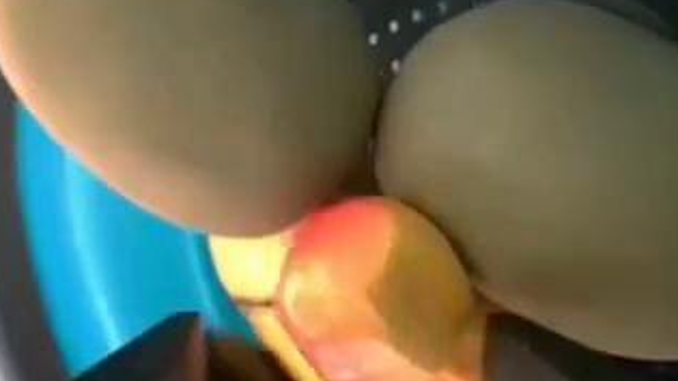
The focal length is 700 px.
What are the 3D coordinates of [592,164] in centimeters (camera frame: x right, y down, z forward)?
(3.5, -0.3, 10.0)

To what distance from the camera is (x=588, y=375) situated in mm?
82

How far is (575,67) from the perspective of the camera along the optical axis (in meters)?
0.103

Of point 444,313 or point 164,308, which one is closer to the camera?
point 444,313

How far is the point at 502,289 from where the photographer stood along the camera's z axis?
11.0cm

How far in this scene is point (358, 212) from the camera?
112 millimetres

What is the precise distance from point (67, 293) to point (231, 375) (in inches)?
2.44

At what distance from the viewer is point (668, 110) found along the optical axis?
0.325 feet

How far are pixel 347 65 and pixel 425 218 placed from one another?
0.099 feet

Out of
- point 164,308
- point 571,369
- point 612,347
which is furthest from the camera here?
point 164,308

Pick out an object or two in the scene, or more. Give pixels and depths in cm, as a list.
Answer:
- yellow fruit [399,362]: 10.5 cm

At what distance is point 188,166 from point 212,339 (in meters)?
0.053

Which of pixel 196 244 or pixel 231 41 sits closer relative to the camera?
pixel 231 41

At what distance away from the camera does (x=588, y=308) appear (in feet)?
0.344

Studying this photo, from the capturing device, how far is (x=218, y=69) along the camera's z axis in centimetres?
11.2

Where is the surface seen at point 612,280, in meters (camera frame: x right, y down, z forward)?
(0.039, 0.013, 0.102)

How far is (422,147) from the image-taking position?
111 mm

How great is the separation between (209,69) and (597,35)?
0.059 meters
